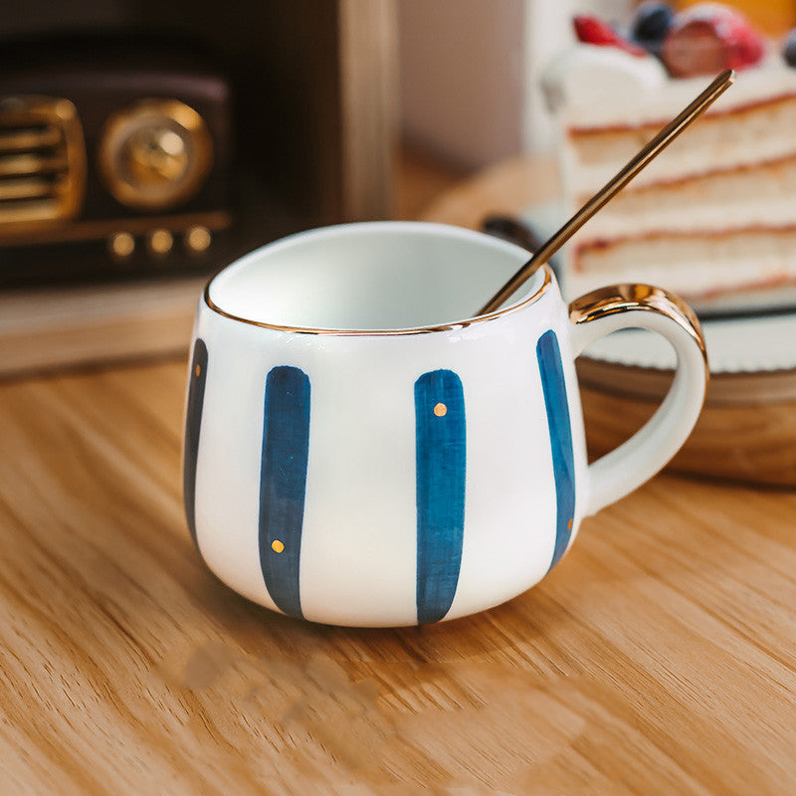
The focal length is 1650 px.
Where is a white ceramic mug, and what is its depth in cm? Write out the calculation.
Position in the image: (403, 421)
Edges: (184, 461), (705, 369)
Apparent span = √((705 − 184)² + (461 − 369)²) = 529 px
Real span ≈ 12.4 cm
Depth = focal length × real span / apparent span = 1650 × 12.4 / 529 = 38.7 cm
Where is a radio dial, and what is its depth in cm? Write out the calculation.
Position in the image: (155, 154)
Edges: (107, 187), (202, 120)
Apparent span = √((202 − 107)² + (187 − 120)²) = 116 px
Real span ≈ 3.9 cm
Depth = focal length × real span / apparent span = 1650 × 3.9 / 116 = 55.5 cm
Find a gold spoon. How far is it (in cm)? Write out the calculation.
Position in the image: (613, 188)
Edges: (478, 313), (732, 71)
Apparent span = √((732 − 478)² + (313 − 71)²) = 351 px
Real span ≈ 8.3 cm
Depth = focal length × real span / apparent span = 1650 × 8.3 / 351 = 39.0 cm
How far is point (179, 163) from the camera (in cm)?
56.5
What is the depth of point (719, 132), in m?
0.513
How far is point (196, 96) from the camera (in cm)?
55.8
